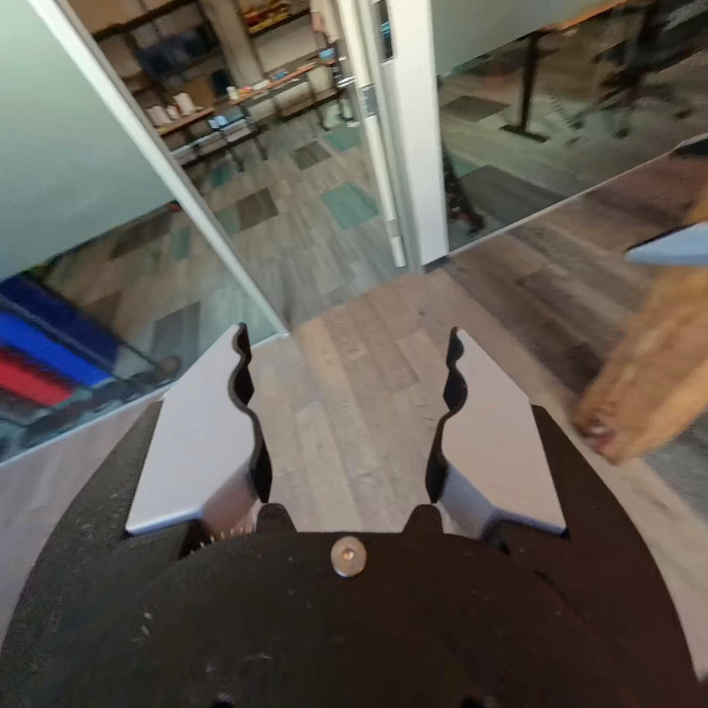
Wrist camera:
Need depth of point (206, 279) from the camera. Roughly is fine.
I'd estimate 2.8 m.
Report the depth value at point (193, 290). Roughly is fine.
2.8 m or so.
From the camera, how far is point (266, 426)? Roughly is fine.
The camera is 1.6 m from point (266, 426).
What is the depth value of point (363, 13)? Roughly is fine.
1.1 m or so.
